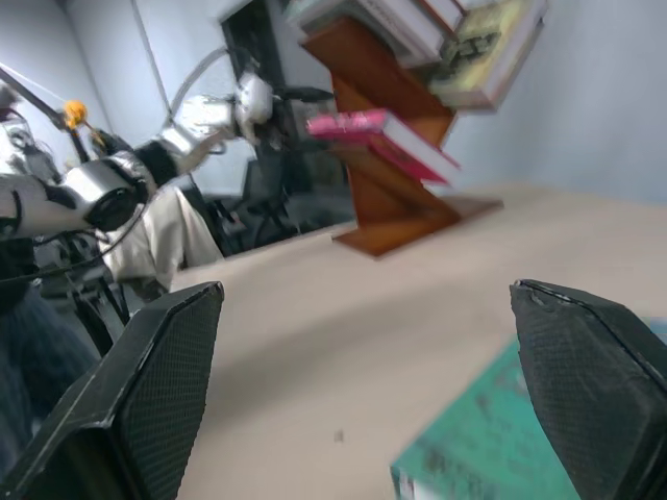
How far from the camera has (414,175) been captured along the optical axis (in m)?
0.628

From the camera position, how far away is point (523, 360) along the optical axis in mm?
95

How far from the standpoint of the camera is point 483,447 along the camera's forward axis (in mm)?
251

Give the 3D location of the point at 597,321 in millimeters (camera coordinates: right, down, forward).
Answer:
(47, 12, 71)

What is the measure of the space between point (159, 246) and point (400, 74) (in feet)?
2.956

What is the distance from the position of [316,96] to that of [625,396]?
1.881 ft

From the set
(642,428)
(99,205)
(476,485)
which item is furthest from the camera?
(99,205)

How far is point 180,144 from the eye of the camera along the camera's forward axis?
53.2 cm

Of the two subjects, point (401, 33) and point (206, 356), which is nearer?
point (206, 356)

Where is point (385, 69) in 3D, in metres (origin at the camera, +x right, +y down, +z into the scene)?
(0.080, -0.260, 0.585)

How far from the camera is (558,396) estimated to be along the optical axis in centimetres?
7.9

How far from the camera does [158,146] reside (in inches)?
20.69

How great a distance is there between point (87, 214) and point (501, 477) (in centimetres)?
46.5

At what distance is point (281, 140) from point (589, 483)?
1.798 feet

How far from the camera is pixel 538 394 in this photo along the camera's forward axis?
8.7cm

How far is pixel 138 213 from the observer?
515mm

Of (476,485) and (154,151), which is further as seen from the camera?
(154,151)

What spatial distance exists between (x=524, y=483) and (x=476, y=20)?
0.604 meters

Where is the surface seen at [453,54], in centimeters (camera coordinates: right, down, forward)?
(18.8, -29.6, 61.5)

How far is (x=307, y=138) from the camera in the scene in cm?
57.0

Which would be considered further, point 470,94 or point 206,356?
point 470,94

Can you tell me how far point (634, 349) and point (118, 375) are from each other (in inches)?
3.12

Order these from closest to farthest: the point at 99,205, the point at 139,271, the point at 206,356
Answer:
the point at 206,356, the point at 99,205, the point at 139,271
